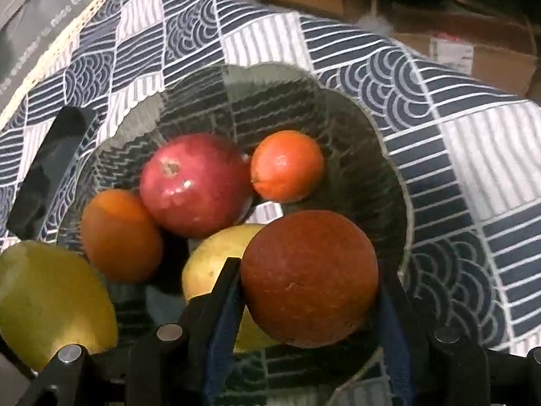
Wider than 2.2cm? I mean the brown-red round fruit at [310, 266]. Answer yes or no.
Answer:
Yes
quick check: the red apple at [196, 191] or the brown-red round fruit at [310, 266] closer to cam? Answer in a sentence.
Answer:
It's the brown-red round fruit.
